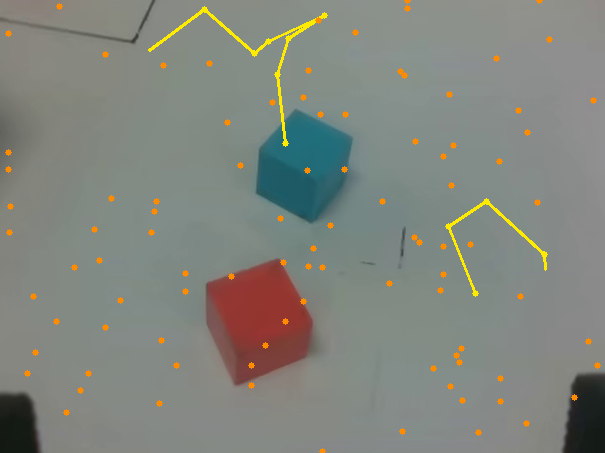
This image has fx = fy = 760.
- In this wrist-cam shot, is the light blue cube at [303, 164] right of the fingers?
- yes
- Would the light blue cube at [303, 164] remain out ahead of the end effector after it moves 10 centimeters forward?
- yes
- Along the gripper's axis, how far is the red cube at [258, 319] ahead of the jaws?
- 21.1 centimeters
